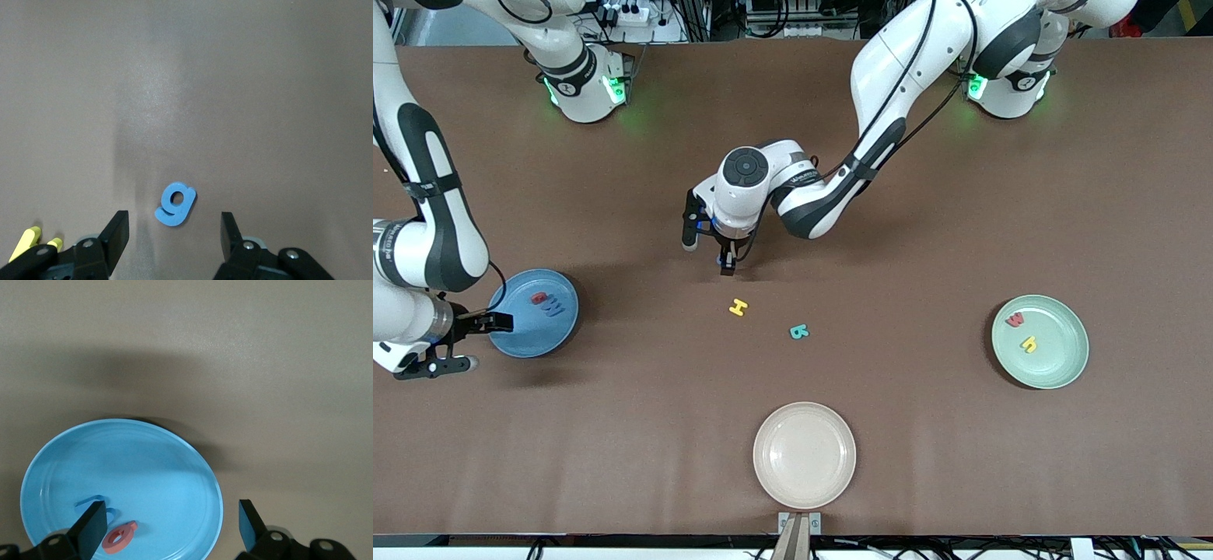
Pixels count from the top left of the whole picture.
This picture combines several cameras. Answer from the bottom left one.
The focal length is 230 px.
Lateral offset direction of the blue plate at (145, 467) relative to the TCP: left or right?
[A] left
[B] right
A
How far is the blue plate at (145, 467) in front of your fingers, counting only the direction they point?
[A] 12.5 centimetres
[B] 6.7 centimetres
B
